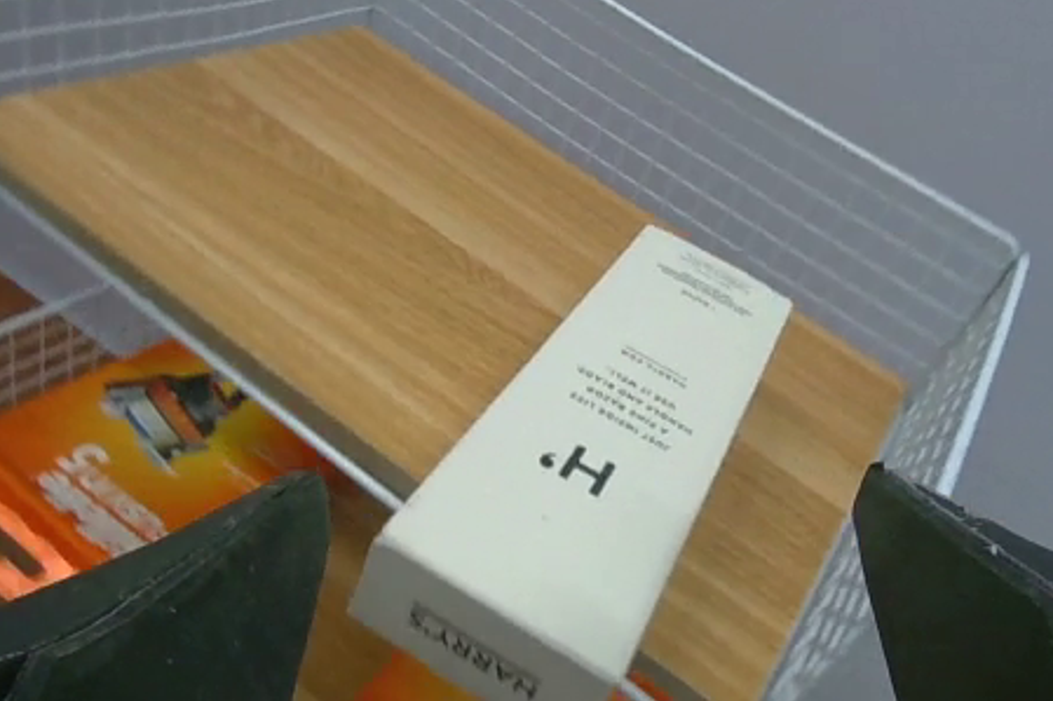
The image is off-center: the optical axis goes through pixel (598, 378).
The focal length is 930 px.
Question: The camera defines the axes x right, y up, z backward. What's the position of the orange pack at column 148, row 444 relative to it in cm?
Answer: [-19.1, -2.8, -38.9]

